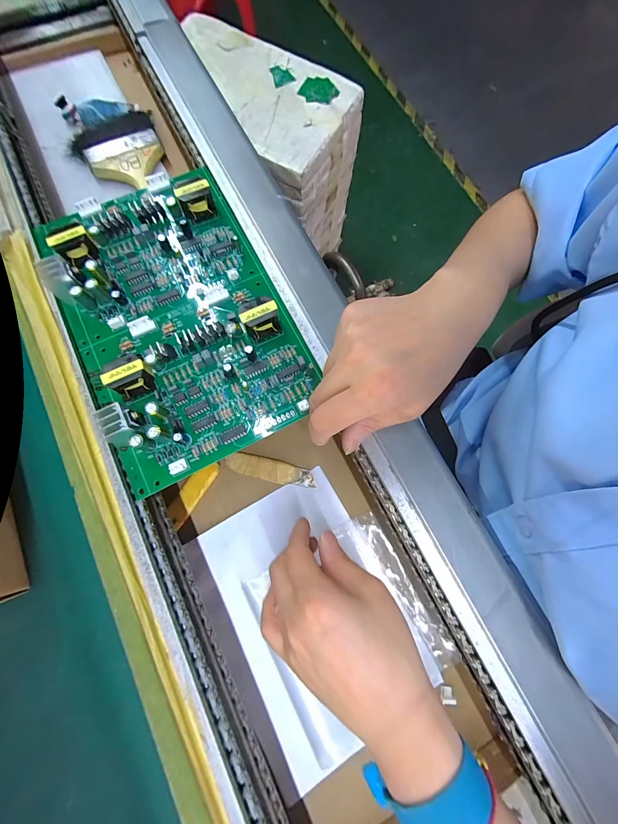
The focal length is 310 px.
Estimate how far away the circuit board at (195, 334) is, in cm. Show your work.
Opposite edges: (110, 200), (237, 450)
True span ≈ 22.7 cm
Apparent span = √((237 − 110)² + (450 − 200)²) = 280 px
Depth = focal length × true span ÷ apparent span = 310 × 22.7 ÷ 280 = 25.1 cm
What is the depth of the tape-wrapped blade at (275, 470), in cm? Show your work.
Opposite edges: (224, 458), (315, 485)
True span ≈ 9.9 cm
Apparent span = √((315 − 224)² + (485 − 458)²) = 95 px
Depth = focal length × true span ÷ apparent span = 310 × 9.9 ÷ 95 = 32.3 cm
